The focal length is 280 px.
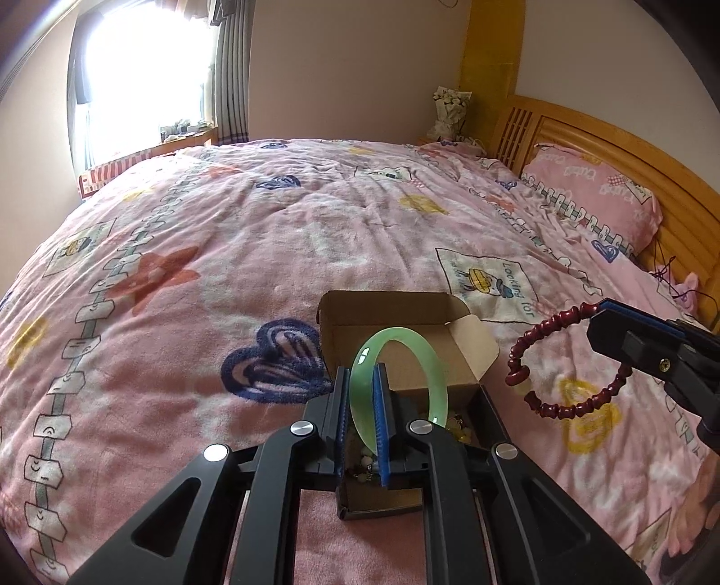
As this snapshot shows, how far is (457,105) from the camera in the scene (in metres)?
1.34

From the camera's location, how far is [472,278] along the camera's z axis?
420 mm

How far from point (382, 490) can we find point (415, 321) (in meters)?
0.19

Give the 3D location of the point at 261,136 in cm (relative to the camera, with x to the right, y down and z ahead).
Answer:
(-66.1, -118.9, 154.5)

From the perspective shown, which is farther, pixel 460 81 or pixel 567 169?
pixel 460 81

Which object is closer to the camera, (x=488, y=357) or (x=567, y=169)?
(x=488, y=357)

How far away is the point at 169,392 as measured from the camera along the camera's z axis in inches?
8.78

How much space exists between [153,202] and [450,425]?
788mm

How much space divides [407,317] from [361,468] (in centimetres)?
17.7

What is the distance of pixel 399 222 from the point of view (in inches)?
21.17

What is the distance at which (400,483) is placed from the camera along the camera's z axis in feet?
0.22

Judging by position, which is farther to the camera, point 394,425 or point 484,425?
point 484,425

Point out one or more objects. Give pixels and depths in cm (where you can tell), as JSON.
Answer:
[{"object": "bracelet", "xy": [517, 360]}, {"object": "green jade bangle", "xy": [431, 360]}, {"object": "pink printed blanket", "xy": [269, 224], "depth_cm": 48.5}, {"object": "wooden headboard", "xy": [630, 144]}, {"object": "pink pillow", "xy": [598, 189]}, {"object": "open cardboard box", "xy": [407, 321]}]

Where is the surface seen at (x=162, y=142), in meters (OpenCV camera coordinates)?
(-1.390, -1.188, 1.326)

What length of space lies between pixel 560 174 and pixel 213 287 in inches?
50.25

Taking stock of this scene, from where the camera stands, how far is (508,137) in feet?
3.84

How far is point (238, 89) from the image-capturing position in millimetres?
1531

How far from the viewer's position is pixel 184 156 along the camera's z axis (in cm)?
90.3
